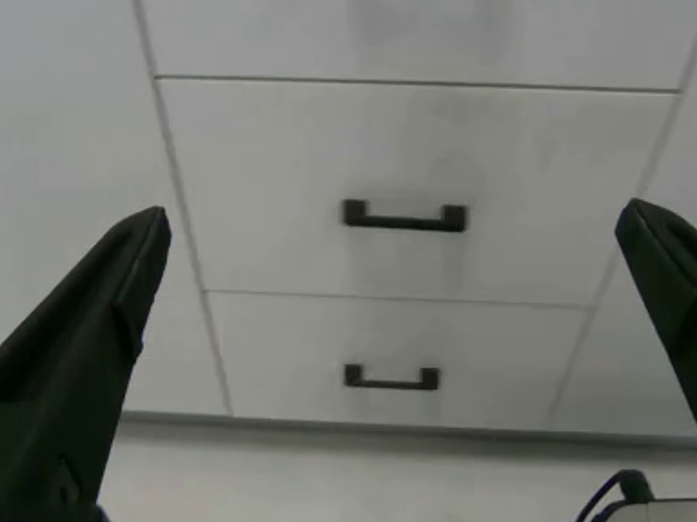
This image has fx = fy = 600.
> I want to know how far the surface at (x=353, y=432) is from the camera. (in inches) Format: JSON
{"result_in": 28.9}
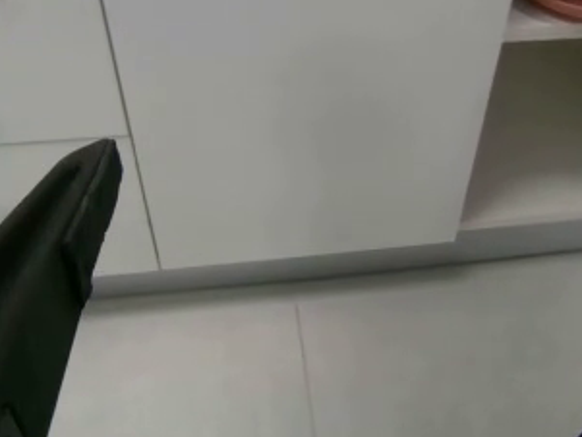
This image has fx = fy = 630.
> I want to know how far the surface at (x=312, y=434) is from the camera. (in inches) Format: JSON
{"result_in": 28.6}
